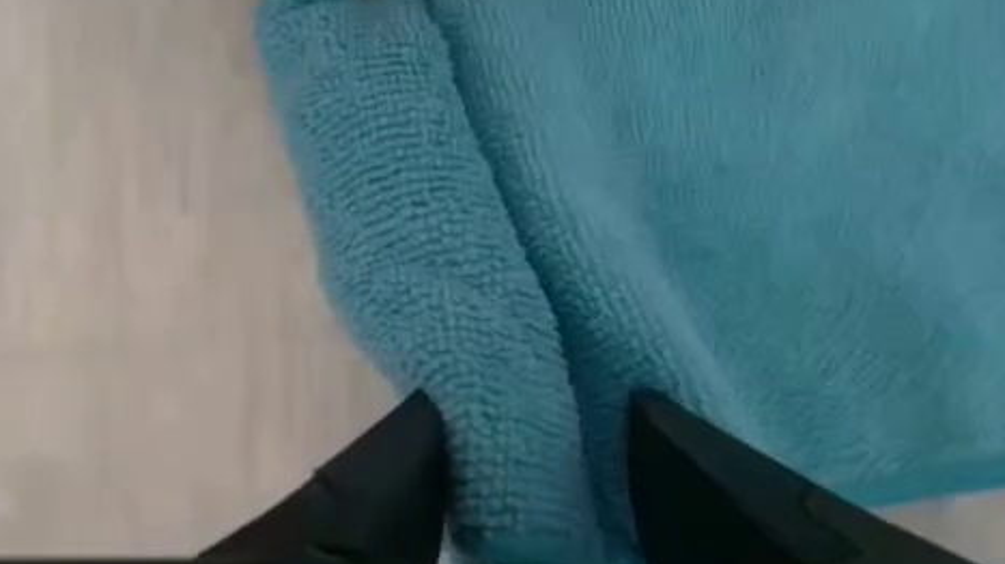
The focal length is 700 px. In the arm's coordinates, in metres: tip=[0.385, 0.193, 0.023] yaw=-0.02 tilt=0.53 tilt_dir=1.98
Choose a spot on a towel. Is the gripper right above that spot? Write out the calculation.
Towel: at (724, 147)
Spot straight below the gripper: (540, 412)
Error right in the picture: about 0.031 m
Error up in the picture: about 0.049 m
Picture right, in the arm's axes = (cos(yaw), sin(yaw)) = (cos(-0.02), sin(-0.02)) = (1.000, -0.020)
Picture up, in the arm's axes = (-sin(yaw), cos(yaw)) = (0.020, 1.000)
Move = error right * picture right + error up * picture up = 0.031 * (1.000, -0.020) + 0.049 * (0.020, 1.000) = (0.032, 0.048) m
Target = tip + move = (0.385, 0.193) + (0.032, 0.048) = (0.417, 0.241) m
Distance to move = sqrt(0.032^2 + 0.048^2) = 0.058 m
Lined up (within 0.02 m)? 0.058 >= 0.02, so no
